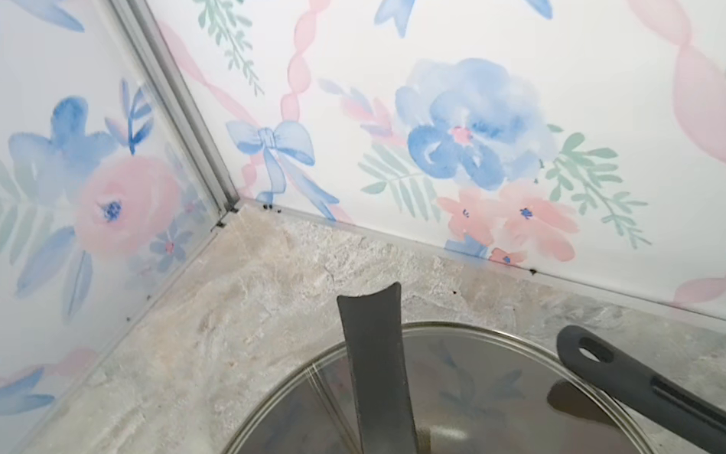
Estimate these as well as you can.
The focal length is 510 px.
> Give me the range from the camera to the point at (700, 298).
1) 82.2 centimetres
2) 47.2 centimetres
2)
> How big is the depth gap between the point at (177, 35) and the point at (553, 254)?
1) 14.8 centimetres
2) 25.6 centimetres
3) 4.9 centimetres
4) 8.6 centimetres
4)
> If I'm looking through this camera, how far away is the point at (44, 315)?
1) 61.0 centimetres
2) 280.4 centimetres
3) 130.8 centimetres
1)
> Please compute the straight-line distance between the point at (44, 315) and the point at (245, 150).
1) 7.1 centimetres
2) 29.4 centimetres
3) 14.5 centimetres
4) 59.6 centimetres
2)
